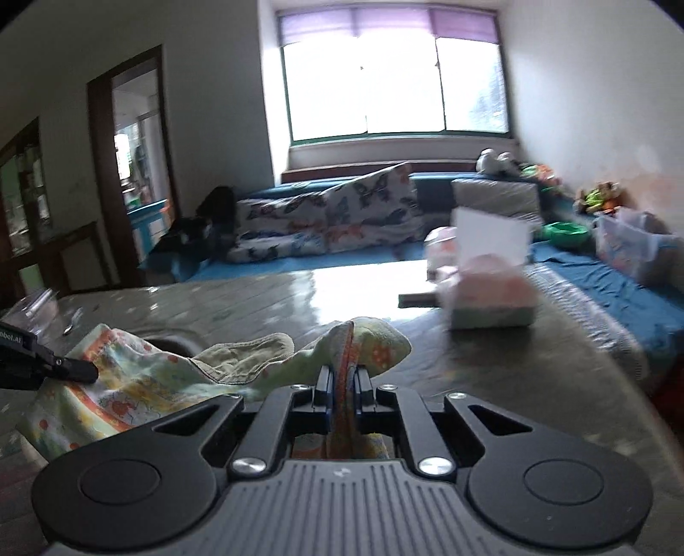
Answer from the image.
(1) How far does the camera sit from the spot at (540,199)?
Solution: 177 cm
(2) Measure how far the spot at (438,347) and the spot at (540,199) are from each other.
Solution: 201 cm
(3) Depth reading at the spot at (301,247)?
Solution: 177 cm
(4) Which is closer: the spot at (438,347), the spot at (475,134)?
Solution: the spot at (438,347)
